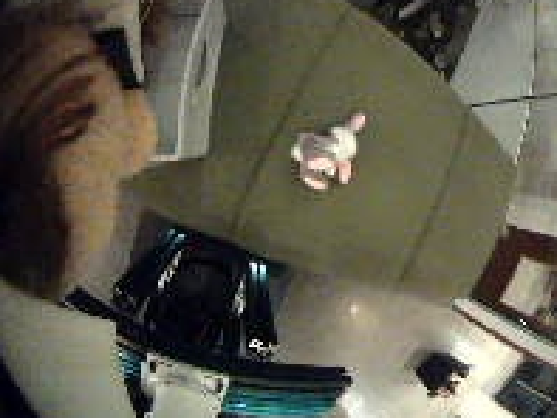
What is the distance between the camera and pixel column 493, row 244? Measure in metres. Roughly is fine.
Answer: Approx. 0.68 m
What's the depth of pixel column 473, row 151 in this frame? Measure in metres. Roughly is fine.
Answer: Approx. 0.56 m
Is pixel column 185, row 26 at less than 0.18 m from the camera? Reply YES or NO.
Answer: NO
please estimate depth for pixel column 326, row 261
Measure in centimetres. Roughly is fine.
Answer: Approx. 58 cm
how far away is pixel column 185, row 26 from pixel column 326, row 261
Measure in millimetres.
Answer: Approx. 716 mm
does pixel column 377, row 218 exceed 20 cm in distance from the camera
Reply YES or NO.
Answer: YES
